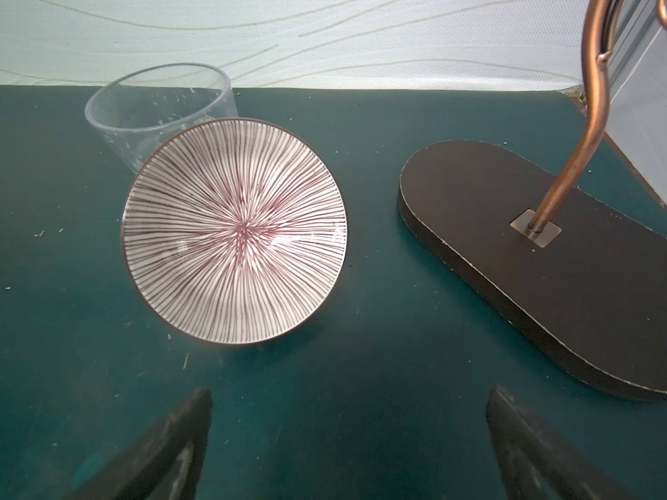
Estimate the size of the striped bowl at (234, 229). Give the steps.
Actual size ≈ 11.4 cm
Opposite edges: (189, 334), (280, 128)
Apparent size = sqrt((280 - 189)^2 + (334 - 128)^2) = 225 px
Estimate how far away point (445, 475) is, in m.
0.132
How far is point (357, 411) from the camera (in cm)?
14.8
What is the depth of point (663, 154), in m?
0.260
